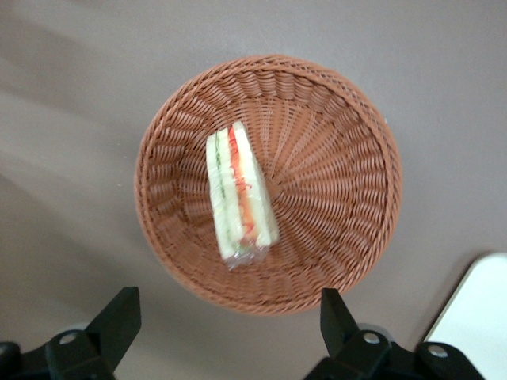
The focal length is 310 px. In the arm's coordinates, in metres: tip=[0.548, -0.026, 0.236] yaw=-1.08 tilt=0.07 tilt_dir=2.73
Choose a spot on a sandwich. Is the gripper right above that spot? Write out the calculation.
Sandwich: at (238, 195)
Going straight down, the gripper lands at: (248, 224)
Offset right in the picture ≈ -0.009 m
Offset up in the picture ≈ 0.023 m
Picture right, in the arm's axes = (cos(yaw), sin(yaw)) = (cos(-1.08), sin(-1.08)) = (0.471, -0.882)
Picture up, in the arm's axes = (-sin(yaw), cos(yaw)) = (0.882, 0.471)
Move = offset right * picture right + offset up * picture up = -0.009 * (0.471, -0.882) + 0.023 * (0.882, 0.471) = (0.016, 0.019) m
Target = tip + move = (0.548, -0.026) + (0.016, 0.019) = (0.564, -0.007) m
Distance to move = sqrt(0.016^2 + 0.019^2) = 0.025 m
Lined up (within 0.02 m)? 0.025 >= 0.02, so no
